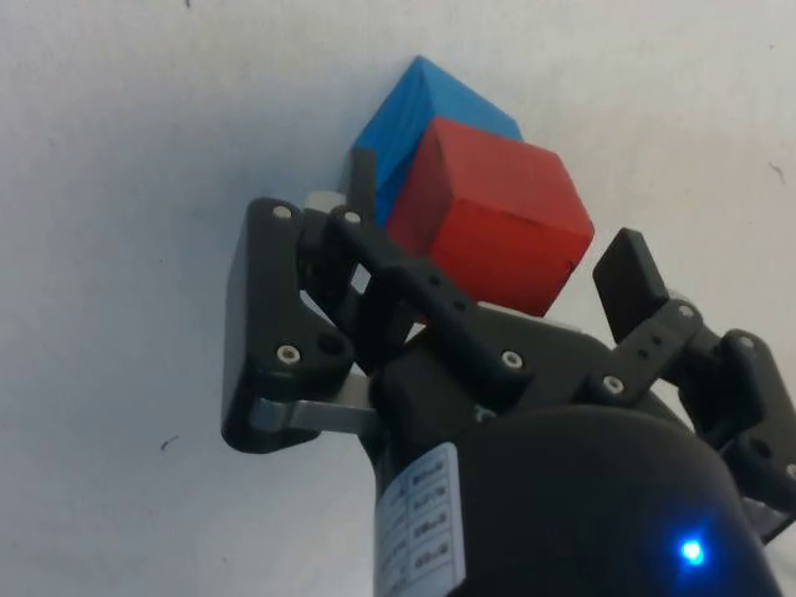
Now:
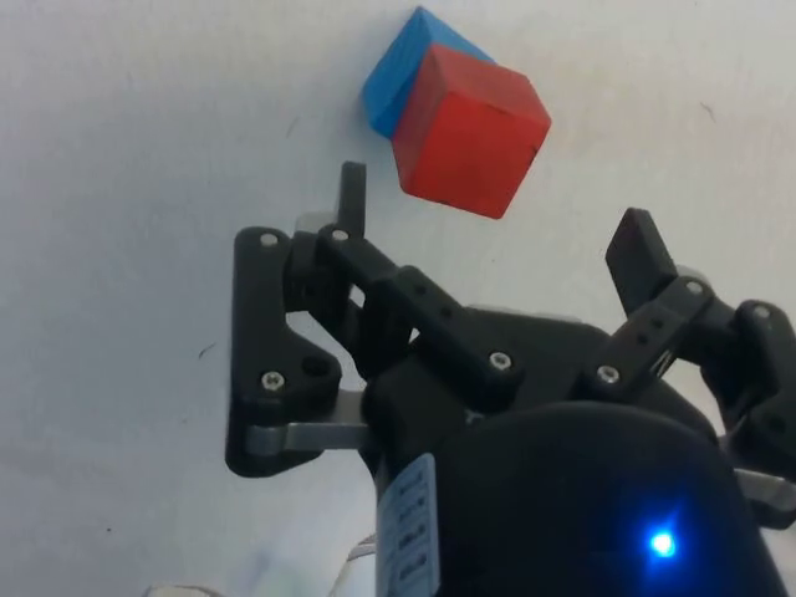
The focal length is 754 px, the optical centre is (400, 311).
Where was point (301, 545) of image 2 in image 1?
out of view
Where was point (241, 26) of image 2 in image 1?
[194, 81]
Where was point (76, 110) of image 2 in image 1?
out of view
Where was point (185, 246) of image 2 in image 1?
[141, 330]
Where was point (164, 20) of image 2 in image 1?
[95, 75]
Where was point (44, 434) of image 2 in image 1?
out of view
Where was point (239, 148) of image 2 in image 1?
[199, 222]
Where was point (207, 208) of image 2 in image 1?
[164, 288]
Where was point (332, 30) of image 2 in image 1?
[310, 84]
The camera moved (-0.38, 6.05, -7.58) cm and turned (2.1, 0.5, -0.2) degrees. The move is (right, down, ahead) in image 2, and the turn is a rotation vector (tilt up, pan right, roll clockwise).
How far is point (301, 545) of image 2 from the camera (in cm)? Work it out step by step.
In image 1: out of view, so can't triangulate
Depth: about 63.9 cm
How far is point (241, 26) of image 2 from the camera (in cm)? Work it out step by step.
In image 1: (194, 81)
Lens distortion: small
Without the rotation = (194, 81) rotated by (-2.1, -0.5, 0.2) degrees = (190, 110)
Parallax in y = 110 - 26 = 84 px
Pixels from centre = 110 - 311 = -201 px
Depth = (focal length * move down - pixels from centre * move ahead) / parallax = (754 * 6.05 - (-201) * (-7.58)) / 84 = (4561.7 - 1523.58) / 84 = 3038.12 / 84 = 36.2 cm
